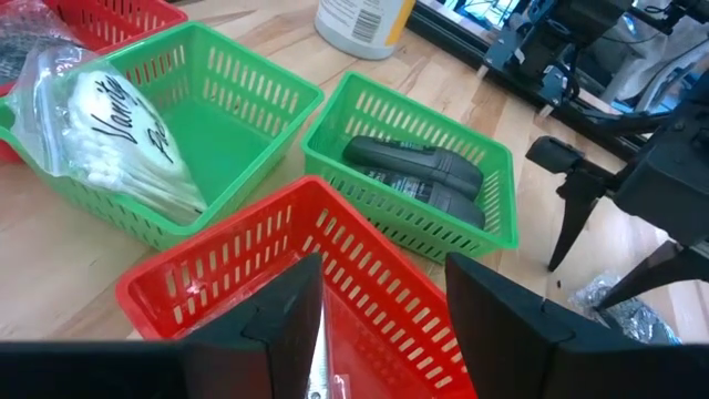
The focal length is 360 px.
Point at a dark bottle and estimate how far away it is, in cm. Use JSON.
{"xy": [434, 164], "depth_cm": 27.6}
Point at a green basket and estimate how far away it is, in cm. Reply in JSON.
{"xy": [235, 104], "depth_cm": 28.4}
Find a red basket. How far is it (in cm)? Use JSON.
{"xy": [394, 350], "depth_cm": 21.3}
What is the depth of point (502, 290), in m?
0.08
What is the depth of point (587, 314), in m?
0.29
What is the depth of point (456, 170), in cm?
27.8
